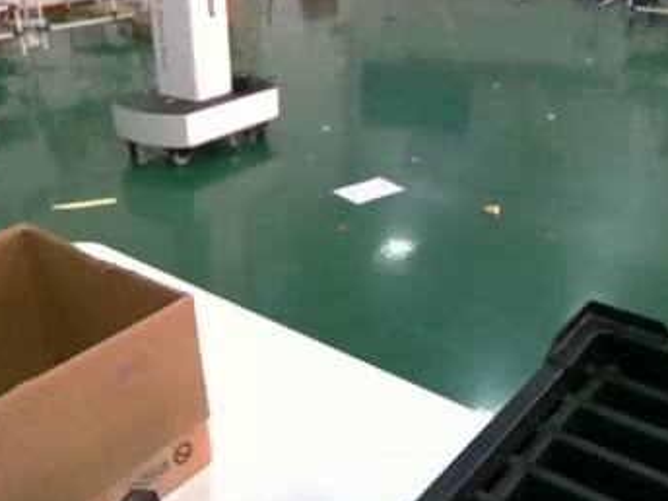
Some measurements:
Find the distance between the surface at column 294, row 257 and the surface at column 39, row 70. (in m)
3.18 m
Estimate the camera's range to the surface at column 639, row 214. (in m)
2.81 m
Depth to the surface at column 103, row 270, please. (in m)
0.69 m
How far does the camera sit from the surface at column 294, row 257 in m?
2.64 m
